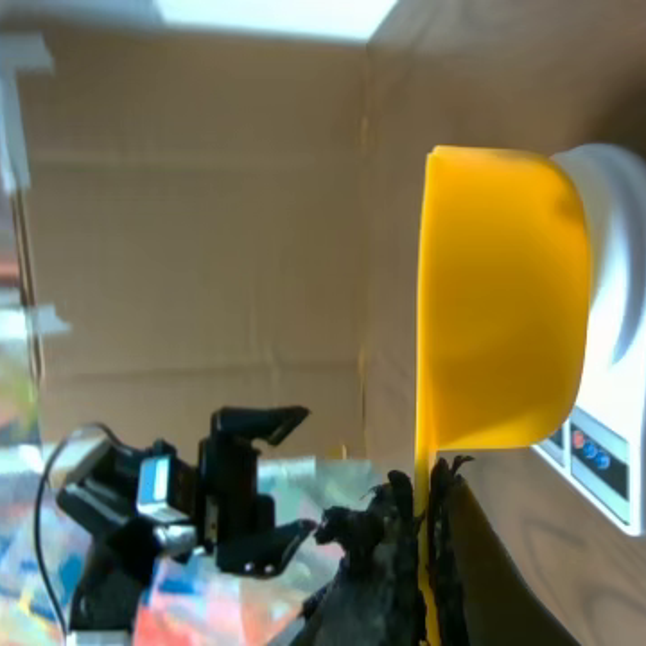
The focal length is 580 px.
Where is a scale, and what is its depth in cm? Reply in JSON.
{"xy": [603, 449], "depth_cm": 34.8}
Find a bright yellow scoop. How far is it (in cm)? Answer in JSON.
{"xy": [521, 284], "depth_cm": 10.3}
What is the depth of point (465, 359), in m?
0.10
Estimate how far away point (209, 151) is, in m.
1.02
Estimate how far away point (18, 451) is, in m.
1.06
